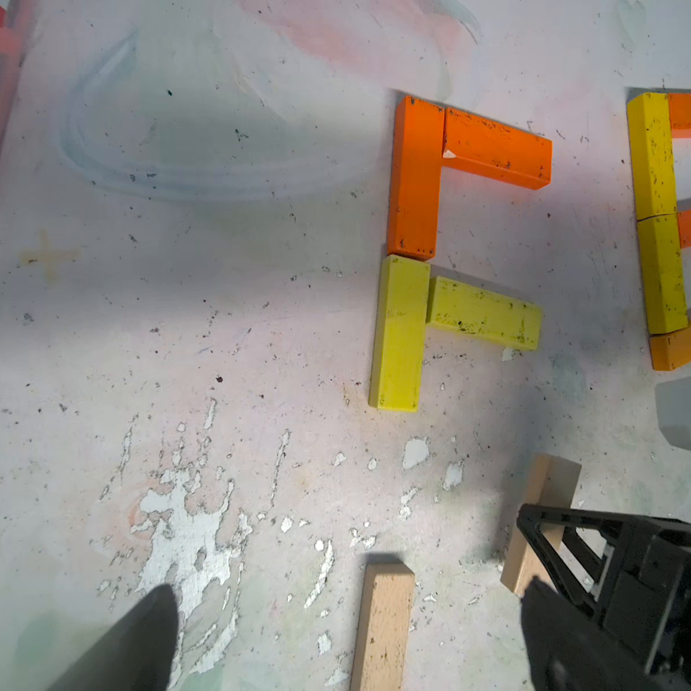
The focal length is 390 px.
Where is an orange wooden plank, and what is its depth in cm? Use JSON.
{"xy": [420, 118], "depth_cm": 24.2}
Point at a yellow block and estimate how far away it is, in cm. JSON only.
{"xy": [405, 274], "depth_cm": 24.0}
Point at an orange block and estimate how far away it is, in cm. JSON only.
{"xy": [489, 150], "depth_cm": 26.0}
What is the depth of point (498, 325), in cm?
26.5
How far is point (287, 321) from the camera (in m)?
0.230
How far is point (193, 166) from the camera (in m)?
0.210
